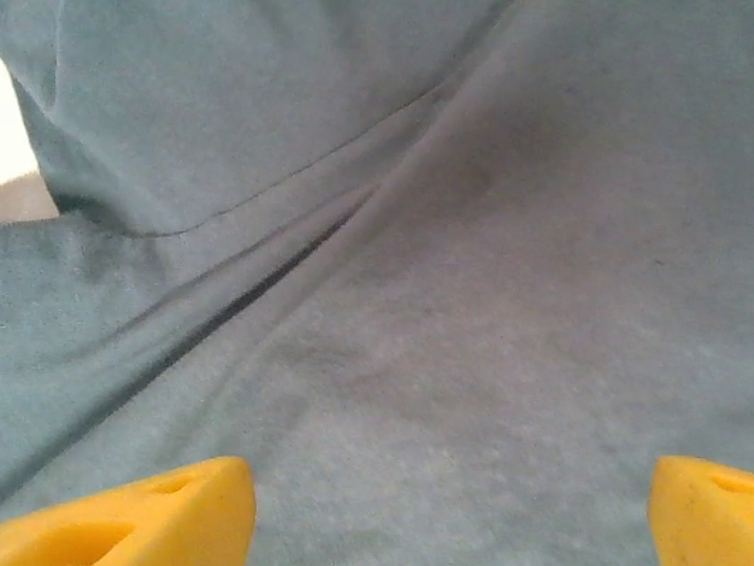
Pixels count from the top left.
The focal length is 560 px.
The forward distance from the fingertips along the approach axis to the t-shirt at 491,283 is 0.08 metres.
Relative to the gripper, the t-shirt at 491,283 is on the right.
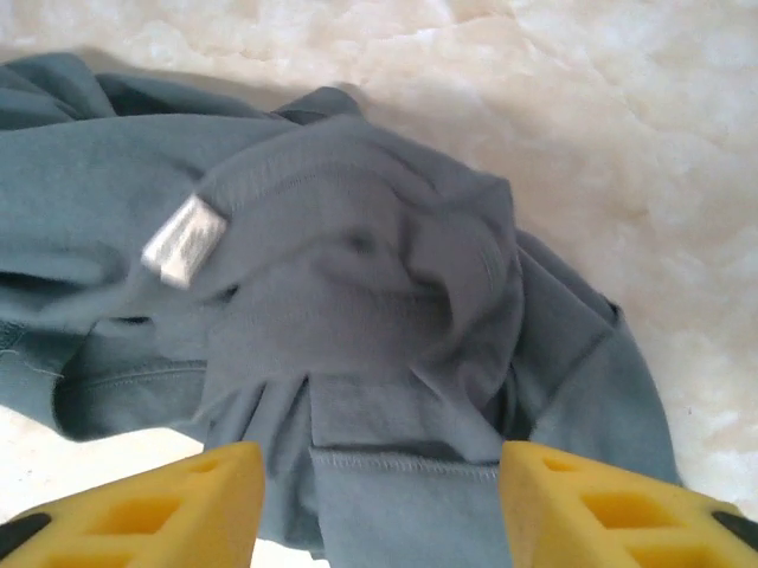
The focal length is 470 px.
The forward distance from the fingertips along the approach axis to the t-shirt at 355,272 is 0.08 metres.
Relative to the gripper, the pale neck label at 184,240 is on the left.
